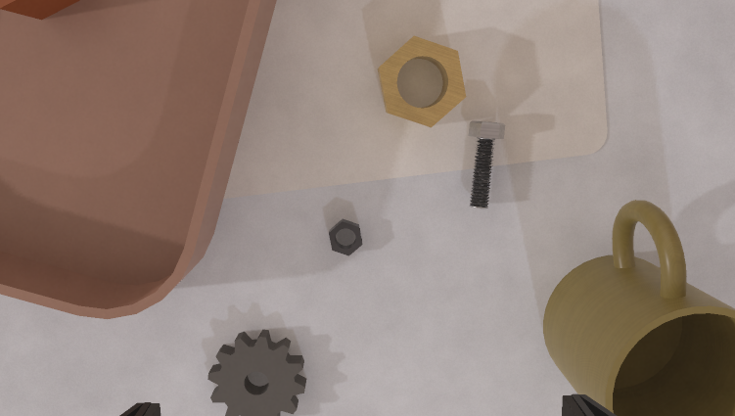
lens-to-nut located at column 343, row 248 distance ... 346 millimeters
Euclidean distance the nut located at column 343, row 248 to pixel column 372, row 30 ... 112 millimeters
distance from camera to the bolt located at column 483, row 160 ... 336 millimeters
